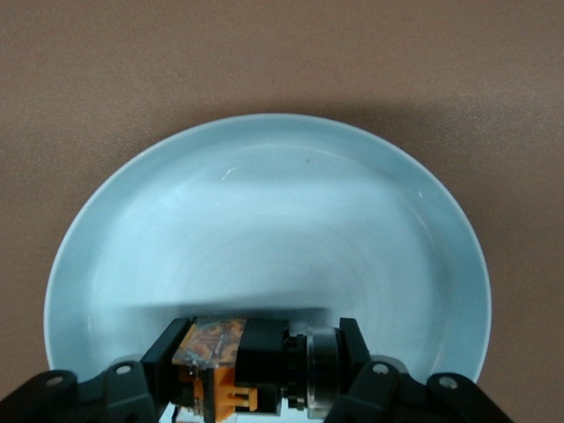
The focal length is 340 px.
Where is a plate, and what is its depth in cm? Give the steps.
Location: (296, 218)
Edges: (60, 246), (480, 247)
Apparent span = √((480 − 60)² + (247 − 246)²) = 420 px
Real span ≈ 16.5 cm
Depth = focal length × real span / apparent span = 340 × 16.5 / 420 = 13.4 cm
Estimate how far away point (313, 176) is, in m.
0.141
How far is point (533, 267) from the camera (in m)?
0.164
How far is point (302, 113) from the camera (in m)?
0.142
